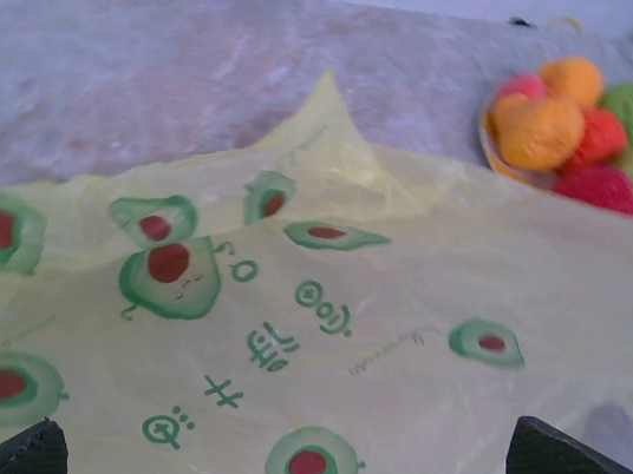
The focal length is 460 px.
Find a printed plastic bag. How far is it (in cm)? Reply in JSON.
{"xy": [294, 355], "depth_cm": 28.0}
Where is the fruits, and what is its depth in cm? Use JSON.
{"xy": [566, 124], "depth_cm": 39.4}
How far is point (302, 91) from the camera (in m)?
0.416
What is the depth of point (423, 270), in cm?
32.0
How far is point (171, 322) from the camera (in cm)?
27.0
